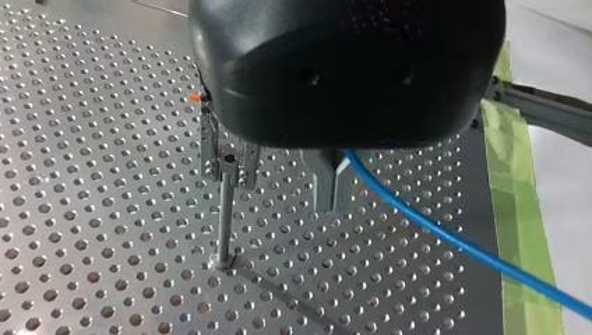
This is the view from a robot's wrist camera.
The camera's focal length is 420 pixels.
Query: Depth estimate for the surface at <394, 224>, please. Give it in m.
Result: 0.373m
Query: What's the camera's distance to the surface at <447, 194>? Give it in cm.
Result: 40.4cm
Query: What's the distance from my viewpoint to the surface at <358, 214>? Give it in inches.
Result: 14.6in
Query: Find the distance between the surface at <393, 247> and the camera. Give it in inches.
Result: 14.1in
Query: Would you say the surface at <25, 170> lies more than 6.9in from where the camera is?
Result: Yes
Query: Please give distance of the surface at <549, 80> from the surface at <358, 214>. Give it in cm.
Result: 36.2cm
